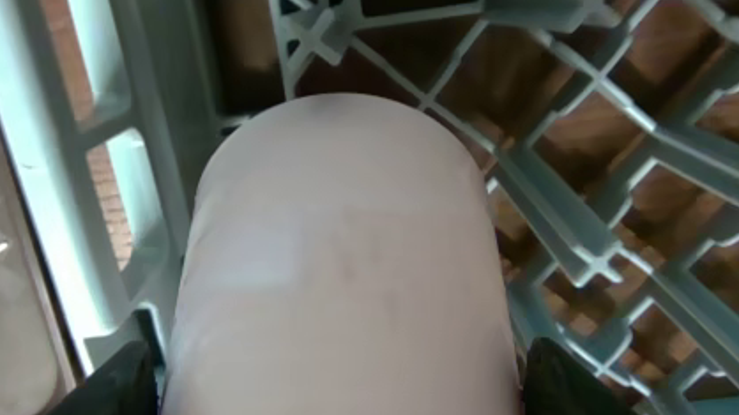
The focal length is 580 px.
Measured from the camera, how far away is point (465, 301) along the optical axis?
0.307ft

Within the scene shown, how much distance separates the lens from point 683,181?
20.9cm

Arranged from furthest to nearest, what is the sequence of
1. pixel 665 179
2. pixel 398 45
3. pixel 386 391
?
1. pixel 665 179
2. pixel 398 45
3. pixel 386 391

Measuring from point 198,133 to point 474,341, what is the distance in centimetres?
11.7

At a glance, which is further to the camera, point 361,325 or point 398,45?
point 398,45

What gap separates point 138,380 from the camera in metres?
0.087

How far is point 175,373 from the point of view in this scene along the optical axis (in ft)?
0.295

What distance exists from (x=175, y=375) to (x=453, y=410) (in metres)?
0.043

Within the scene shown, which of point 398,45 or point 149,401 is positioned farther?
point 398,45

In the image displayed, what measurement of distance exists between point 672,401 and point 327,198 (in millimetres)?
187

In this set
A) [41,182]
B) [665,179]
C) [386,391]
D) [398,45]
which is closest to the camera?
[386,391]

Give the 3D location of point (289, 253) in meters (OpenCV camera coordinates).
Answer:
(-0.013, 0.007, 0.092)

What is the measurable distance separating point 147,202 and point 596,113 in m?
0.150

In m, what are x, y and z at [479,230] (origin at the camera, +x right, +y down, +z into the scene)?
(0.021, 0.004, 0.108)

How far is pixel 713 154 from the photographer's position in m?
0.164

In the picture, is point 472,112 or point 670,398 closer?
point 472,112

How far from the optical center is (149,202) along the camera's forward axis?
5.78 inches

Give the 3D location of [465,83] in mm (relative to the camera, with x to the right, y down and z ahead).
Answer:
(33, -42, 195)

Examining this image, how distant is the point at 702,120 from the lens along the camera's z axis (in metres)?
0.202

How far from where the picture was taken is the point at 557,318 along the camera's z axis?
8.95 inches

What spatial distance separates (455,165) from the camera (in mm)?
117

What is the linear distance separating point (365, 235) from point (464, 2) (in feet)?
0.364

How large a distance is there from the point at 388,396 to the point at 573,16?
2.95 inches
